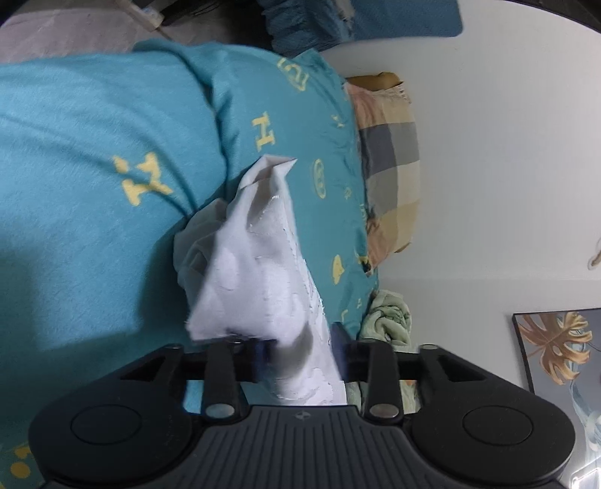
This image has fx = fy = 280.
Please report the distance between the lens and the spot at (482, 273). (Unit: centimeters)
Around 139 cm.

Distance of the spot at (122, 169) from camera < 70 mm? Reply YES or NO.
NO

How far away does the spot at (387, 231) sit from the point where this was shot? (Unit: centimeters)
I'd estimate 107 cm.

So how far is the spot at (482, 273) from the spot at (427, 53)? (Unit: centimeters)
They're about 120 cm apart.

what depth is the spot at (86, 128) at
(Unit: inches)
I'd say 4 in.

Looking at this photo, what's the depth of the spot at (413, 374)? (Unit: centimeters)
Around 9 cm.

